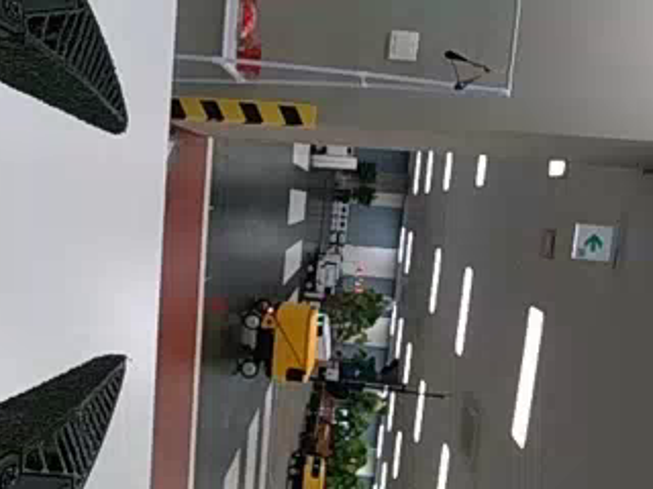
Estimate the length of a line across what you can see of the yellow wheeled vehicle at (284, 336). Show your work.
True size: about 78.3 cm
Edge pixels: (281, 380), (288, 301)
Apparent size = sqrt((288 - 281)^2 + (380 - 301)^2) = 79 px
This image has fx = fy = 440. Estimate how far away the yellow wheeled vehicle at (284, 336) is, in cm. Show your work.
Depth = focal length * true size / apparent size = 440 * 78.3 / 79 = 436.1 cm
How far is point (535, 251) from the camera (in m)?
4.077
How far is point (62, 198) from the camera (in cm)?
34.1
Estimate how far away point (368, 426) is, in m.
12.854
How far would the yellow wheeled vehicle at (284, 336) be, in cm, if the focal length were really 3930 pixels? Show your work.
Depth = focal length * true size / apparent size = 3930 * 78.3 / 79 = 3895.2 cm
